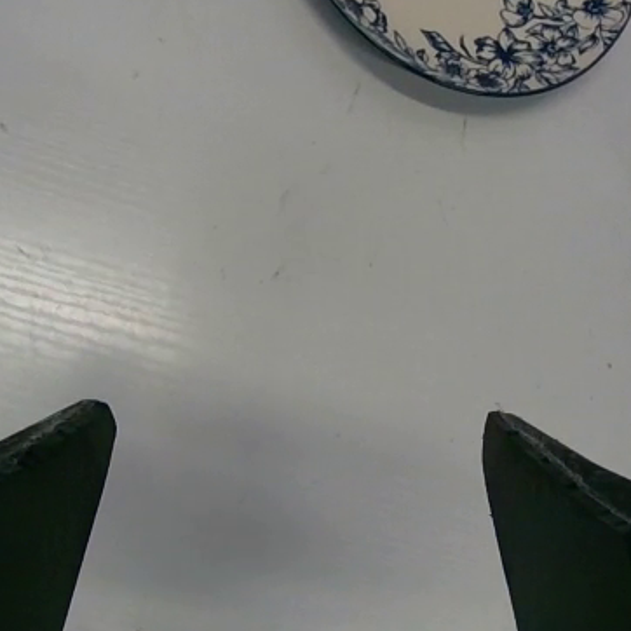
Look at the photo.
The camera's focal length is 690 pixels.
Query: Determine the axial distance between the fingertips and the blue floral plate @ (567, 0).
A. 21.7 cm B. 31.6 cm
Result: B.
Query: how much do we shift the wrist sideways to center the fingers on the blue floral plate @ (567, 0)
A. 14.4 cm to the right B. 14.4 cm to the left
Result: A.
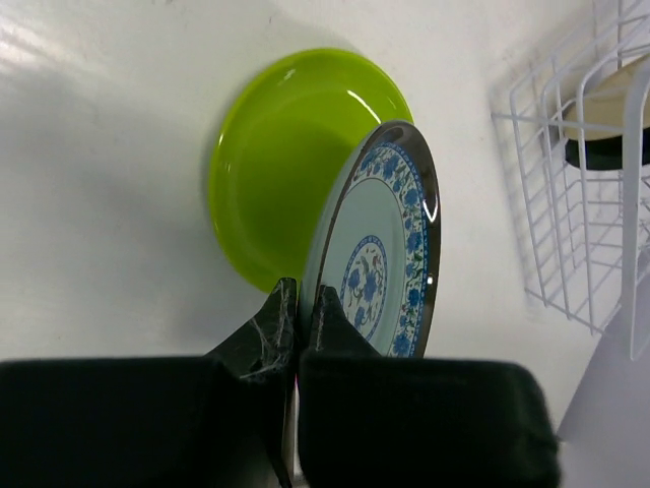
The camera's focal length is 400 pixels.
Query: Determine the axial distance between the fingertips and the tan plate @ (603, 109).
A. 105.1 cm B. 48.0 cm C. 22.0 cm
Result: C.
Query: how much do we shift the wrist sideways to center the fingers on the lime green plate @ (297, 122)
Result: 1.1 cm to the left
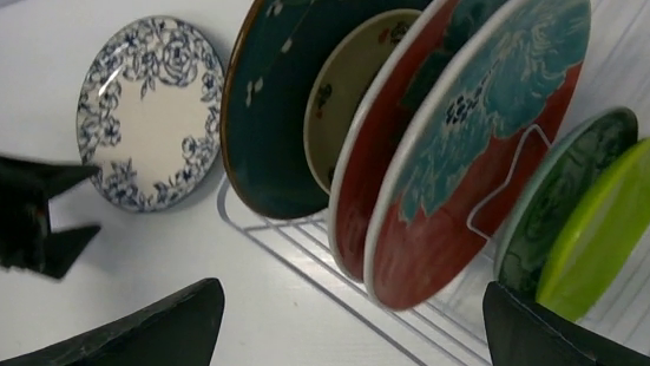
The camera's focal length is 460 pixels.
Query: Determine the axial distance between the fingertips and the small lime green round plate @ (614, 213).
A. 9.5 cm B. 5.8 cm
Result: A.
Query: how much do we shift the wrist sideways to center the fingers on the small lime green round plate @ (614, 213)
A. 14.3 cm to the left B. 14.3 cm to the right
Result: B.
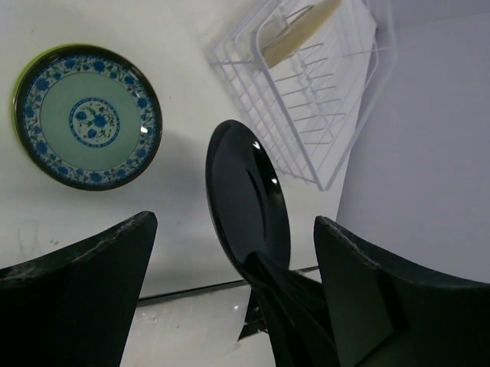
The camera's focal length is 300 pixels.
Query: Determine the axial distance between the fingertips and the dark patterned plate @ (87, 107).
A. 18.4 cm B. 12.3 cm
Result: A.
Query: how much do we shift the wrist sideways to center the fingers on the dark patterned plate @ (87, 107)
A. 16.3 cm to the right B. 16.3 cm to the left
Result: B.
